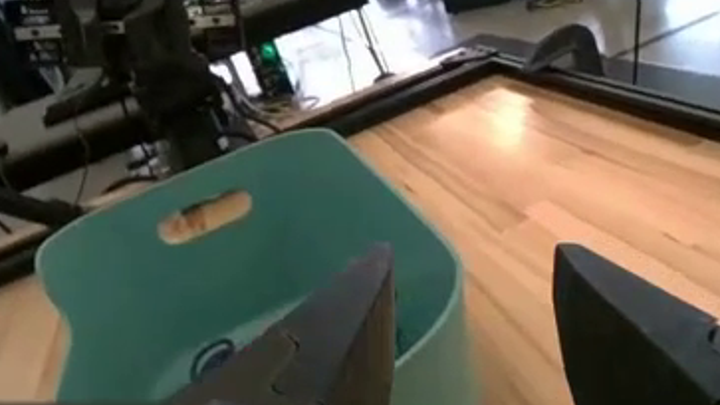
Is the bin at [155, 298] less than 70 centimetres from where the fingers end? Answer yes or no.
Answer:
yes
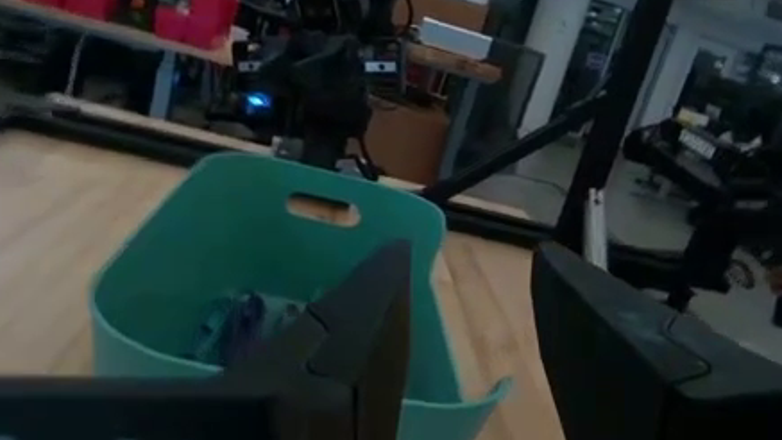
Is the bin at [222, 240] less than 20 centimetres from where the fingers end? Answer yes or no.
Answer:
no
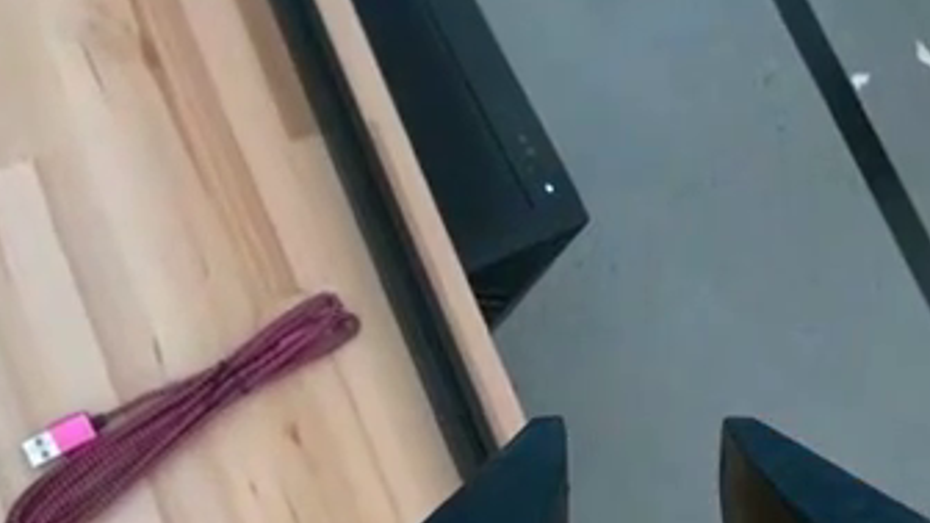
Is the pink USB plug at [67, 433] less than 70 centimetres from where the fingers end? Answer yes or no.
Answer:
yes
